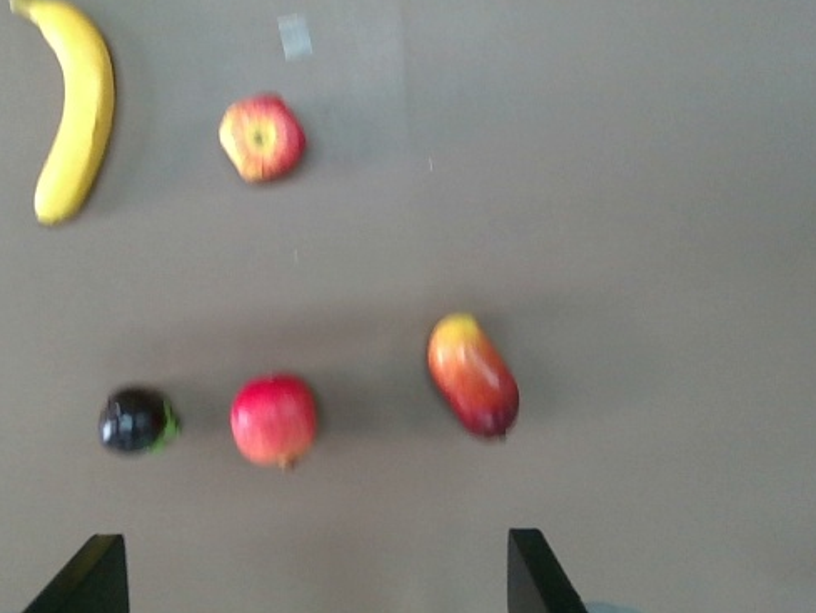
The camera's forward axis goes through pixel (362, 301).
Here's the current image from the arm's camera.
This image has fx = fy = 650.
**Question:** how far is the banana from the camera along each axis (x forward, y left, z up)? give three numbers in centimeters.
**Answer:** (53.6, 24.0, 16.5)

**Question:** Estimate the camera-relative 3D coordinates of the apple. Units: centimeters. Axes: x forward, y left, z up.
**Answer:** (52.7, 8.0, 13.2)

